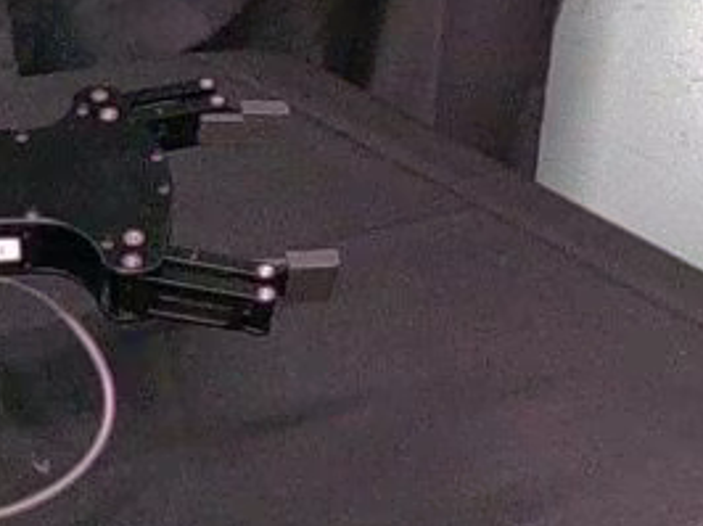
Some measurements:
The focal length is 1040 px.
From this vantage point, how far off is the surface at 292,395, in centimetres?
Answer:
roughly 46.4 cm
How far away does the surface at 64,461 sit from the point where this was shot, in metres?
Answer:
roughly 0.422 m
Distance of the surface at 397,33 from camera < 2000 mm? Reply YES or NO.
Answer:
YES
